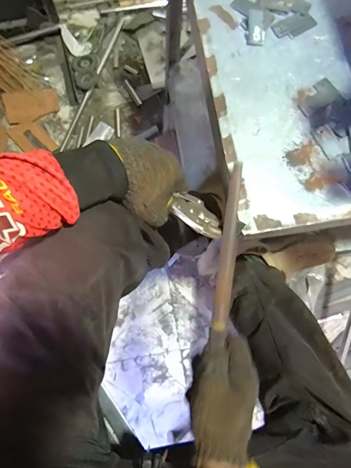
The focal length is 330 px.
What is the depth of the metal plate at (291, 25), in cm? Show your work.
Endpoints: (274, 34), (312, 17)
True size: about 6.3 cm
Apparent size = sqrt((312 - 274)^2 + (34 - 17)^2) = 42 px
Distance = focal length * true size / apparent size = 330 * 6.3 / 42 = 49.5 cm
